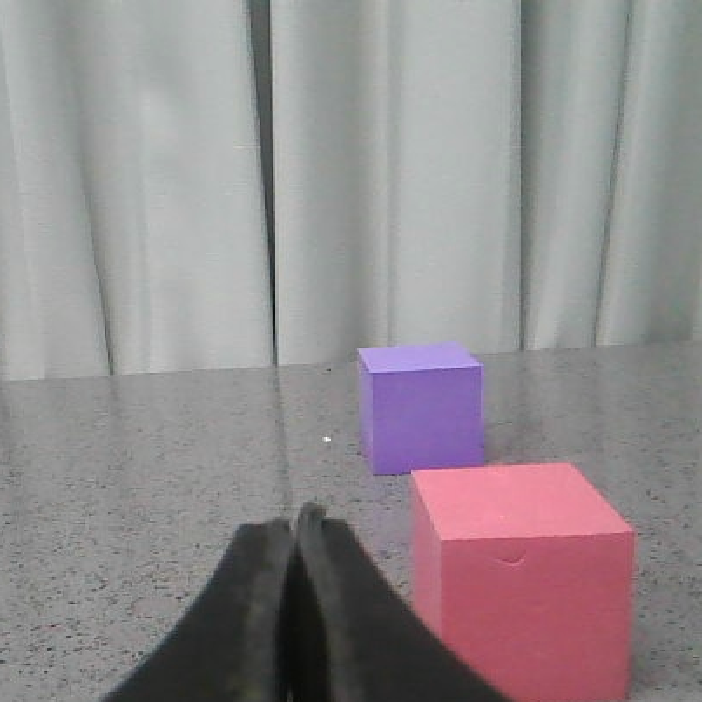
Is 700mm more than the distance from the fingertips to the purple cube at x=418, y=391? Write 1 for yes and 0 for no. 1
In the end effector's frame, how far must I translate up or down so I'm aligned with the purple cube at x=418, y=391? down by 95mm
